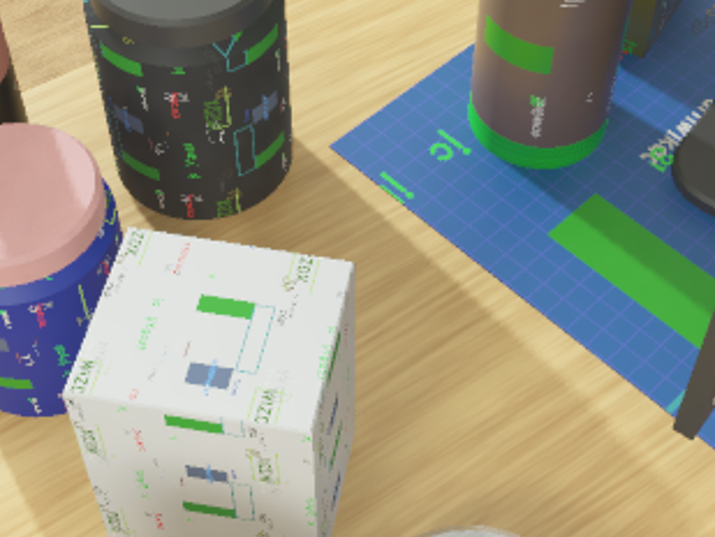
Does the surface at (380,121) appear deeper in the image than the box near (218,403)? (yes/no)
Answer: yes
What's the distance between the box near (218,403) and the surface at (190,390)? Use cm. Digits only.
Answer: 1.0
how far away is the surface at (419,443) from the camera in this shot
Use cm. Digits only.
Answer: 53.5
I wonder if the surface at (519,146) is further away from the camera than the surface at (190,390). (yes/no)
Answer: yes
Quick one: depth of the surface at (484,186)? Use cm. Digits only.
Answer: 61.2
